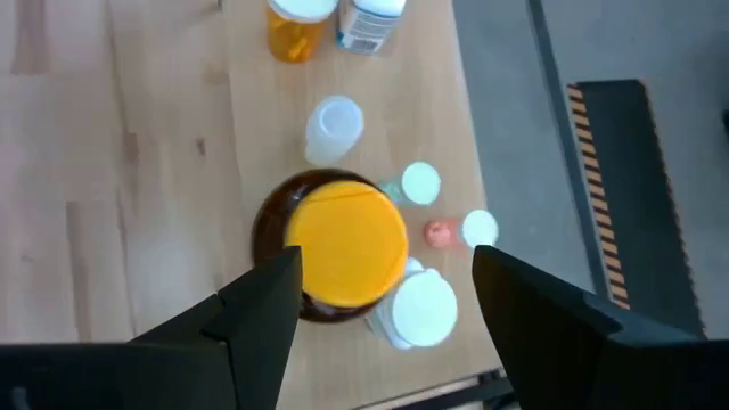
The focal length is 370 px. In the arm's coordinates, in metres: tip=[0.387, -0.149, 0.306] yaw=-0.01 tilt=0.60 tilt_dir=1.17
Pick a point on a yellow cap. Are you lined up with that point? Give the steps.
Yellow cap: at (345, 228)
Spot straight below the gripper: (368, 270)
Error right in the image: about -0.008 m
Error up in the image: about 0.016 m
Image right, in the arm's axes = (cos(yaw), sin(yaw)) = (cos(-0.01), sin(-0.01)) = (1.000, -0.010)
Image up, in the arm's axes = (-sin(yaw), cos(yaw)) = (0.010, 1.000)
Move = error right * image right + error up * image up = -0.008 * (1.000, -0.010) + 0.016 * (0.010, 1.000) = (-0.008, 0.016) m
Target = tip + move = (0.387, -0.149) + (-0.008, 0.016) = (0.379, -0.133) m
Distance to move = sqrt((-0.008)^2 + 0.016^2) = 0.018 m
Lined up (within 0.02 m)? 0.018 < 0.02, so yes
